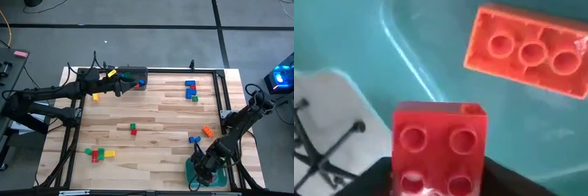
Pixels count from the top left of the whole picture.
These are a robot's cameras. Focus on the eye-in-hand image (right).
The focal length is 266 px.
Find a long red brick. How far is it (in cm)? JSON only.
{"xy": [435, 190], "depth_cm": 9.2}
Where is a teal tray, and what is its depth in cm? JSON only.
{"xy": [350, 32], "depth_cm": 16.2}
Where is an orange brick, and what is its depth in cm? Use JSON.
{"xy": [541, 50], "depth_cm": 12.5}
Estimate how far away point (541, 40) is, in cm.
12.3
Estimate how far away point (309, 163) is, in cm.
176.9
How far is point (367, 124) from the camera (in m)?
1.548
